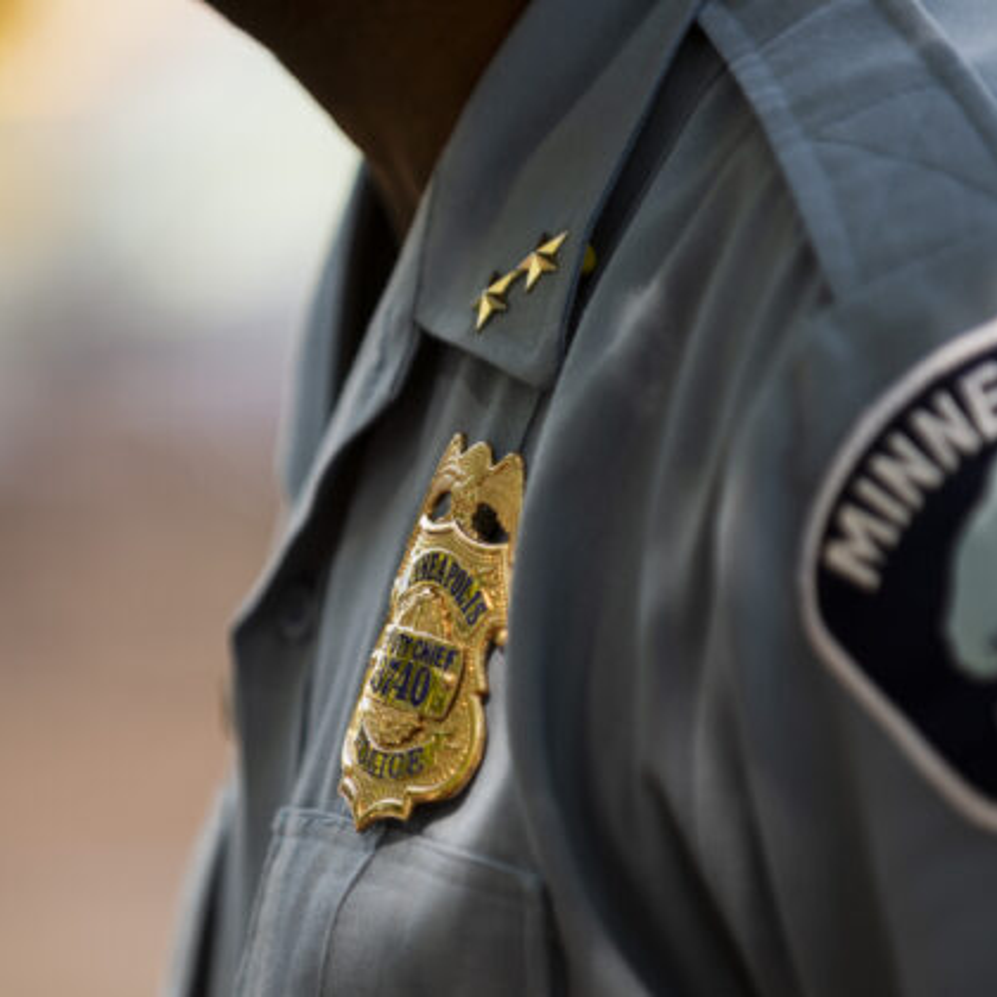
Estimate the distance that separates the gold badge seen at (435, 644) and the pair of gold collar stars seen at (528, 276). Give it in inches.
Best guess: 3.2 inches.
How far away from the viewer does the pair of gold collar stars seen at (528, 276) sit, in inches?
Somewhere near 24.4 inches.
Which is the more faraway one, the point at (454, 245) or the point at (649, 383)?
The point at (454, 245), by depth.
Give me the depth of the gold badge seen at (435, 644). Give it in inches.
Approximately 23.3 inches.
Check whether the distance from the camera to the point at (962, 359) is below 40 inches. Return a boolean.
True
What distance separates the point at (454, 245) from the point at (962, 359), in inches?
Roughly 7.8 inches in a straight line.
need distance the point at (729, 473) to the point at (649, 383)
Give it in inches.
approx 1.7 inches
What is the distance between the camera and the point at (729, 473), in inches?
Close to 20.5 inches.
